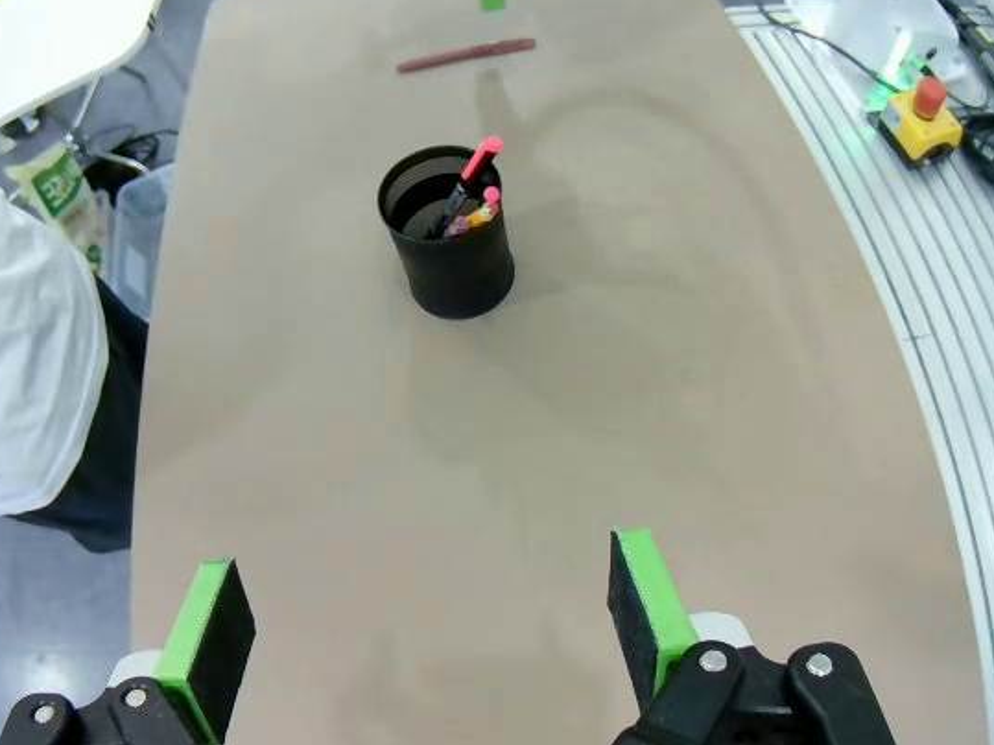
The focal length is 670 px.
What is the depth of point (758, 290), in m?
0.45
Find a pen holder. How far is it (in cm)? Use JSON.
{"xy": [458, 275], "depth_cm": 44.2}
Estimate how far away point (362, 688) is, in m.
0.40
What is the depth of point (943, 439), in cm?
49.1
